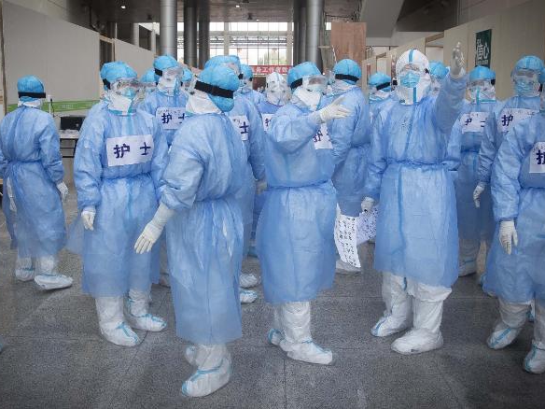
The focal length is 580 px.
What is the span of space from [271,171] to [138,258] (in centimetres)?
102

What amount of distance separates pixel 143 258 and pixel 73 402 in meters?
0.95

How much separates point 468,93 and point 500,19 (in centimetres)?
277

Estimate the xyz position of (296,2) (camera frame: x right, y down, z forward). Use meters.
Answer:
(0.86, -7.39, 21.17)

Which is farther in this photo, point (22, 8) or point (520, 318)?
point (22, 8)

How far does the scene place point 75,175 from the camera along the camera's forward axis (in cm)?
330

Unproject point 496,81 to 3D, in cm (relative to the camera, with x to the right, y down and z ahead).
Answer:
(282, -155, 740)

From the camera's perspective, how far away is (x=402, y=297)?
144 inches

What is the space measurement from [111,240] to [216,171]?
103cm

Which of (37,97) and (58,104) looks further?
(58,104)

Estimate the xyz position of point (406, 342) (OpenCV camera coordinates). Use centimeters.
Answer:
(80, 82, 347)

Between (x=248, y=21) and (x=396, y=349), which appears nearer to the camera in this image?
(x=396, y=349)

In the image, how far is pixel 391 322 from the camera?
370 centimetres

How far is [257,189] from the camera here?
12.5ft

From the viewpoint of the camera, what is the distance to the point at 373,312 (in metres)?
4.12

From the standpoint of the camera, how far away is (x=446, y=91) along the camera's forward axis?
3.03 m

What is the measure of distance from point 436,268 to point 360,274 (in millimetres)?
1751

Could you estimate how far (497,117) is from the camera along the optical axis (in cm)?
427

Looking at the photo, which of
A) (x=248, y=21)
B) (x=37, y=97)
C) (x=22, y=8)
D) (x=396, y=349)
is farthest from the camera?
(x=248, y=21)

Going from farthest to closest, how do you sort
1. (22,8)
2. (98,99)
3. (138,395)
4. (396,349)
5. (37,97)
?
(98,99), (22,8), (37,97), (396,349), (138,395)

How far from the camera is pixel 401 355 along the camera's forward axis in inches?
136

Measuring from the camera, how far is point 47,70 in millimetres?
9285

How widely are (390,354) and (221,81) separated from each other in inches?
74.5
